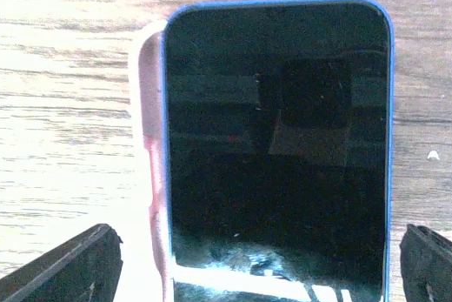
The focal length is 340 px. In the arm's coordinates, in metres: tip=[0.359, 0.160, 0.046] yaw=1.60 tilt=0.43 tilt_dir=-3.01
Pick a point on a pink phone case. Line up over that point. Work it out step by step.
Pink phone case: at (145, 75)
Spot straight below the gripper: (261, 231)
Offset right in the picture ≈ -0.044 m
Offset up in the picture ≈ 0.052 m
Picture right, in the arm's axes = (cos(yaw), sin(yaw)) = (cos(1.60), sin(1.60)) = (-0.029, 1.000)
Picture up, in the arm's axes = (-sin(yaw), cos(yaw)) = (-1.000, -0.029)
Move = offset right × picture right + offset up × picture up = -0.044 × (-0.029, 1.000) + 0.052 × (-1.000, -0.029) = (-0.051, -0.046) m
Goal = tip + move = (0.359, 0.160) + (-0.051, -0.046) = (0.308, 0.114) m
Distance to move = √((-0.051)² + (-0.046)²) = 0.069 m
Lined up already (within 0.02 m)? 0.069 ≥ 0.02, so no
